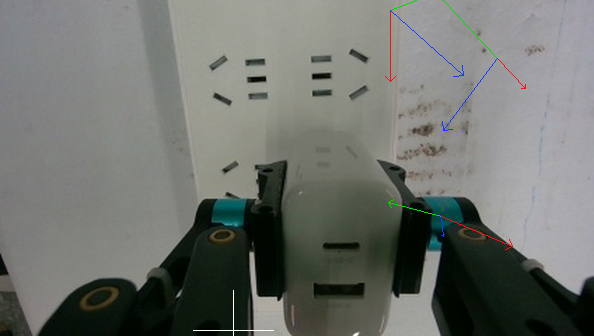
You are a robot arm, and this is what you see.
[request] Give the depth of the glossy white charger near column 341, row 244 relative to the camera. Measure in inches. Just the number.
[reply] 3.0
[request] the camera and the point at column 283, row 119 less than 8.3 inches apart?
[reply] Yes.
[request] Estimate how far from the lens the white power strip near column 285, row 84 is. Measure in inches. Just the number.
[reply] 4.7
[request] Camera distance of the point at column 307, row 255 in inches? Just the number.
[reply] 3.1
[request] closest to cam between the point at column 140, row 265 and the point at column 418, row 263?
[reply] point at column 418, row 263
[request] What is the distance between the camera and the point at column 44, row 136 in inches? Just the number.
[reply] 6.1
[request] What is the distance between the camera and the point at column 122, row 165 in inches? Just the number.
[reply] 6.3
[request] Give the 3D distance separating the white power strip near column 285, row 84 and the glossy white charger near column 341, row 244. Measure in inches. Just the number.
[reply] 2.7
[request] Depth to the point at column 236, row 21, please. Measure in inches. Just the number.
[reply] 4.4
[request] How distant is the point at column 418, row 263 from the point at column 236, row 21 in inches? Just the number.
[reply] 4.0
